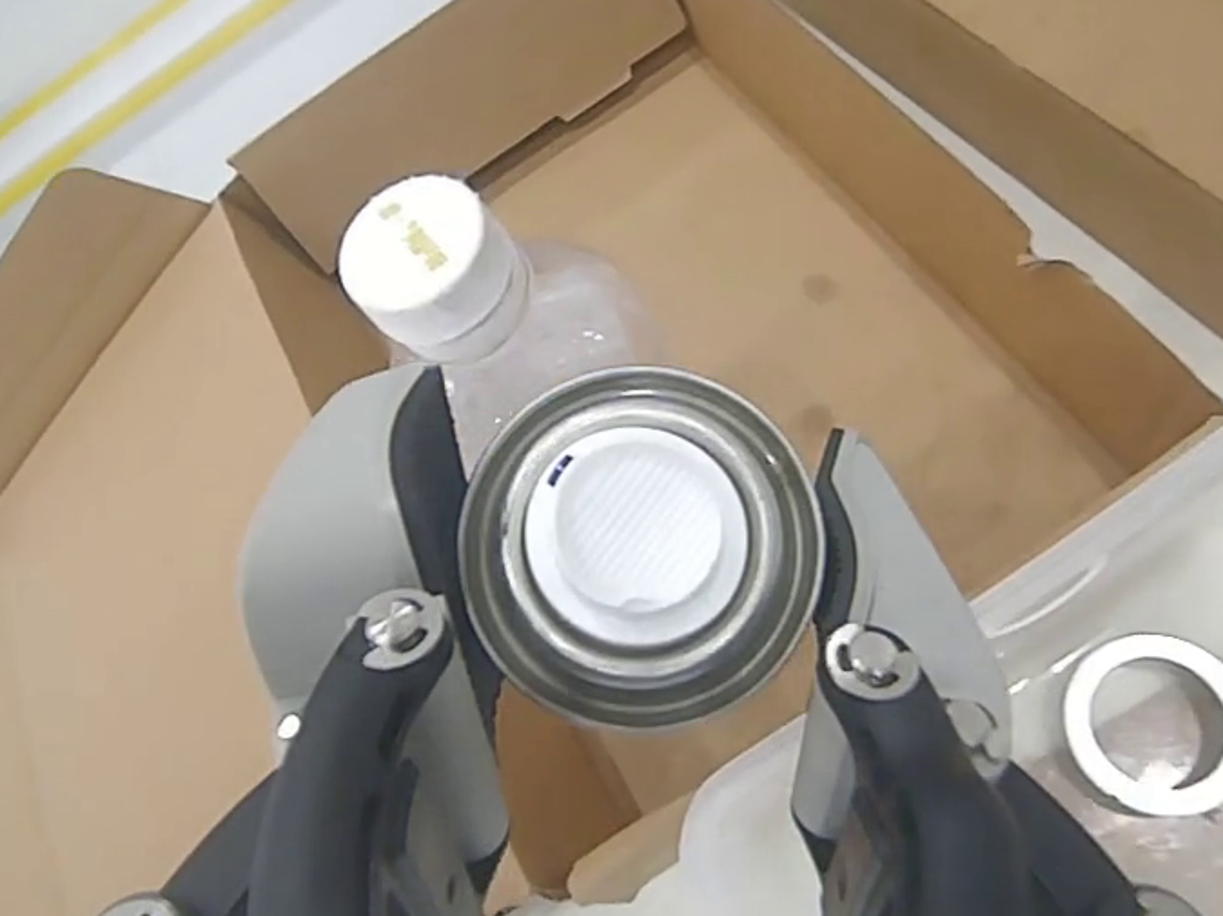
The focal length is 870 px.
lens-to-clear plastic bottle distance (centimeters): 17.5
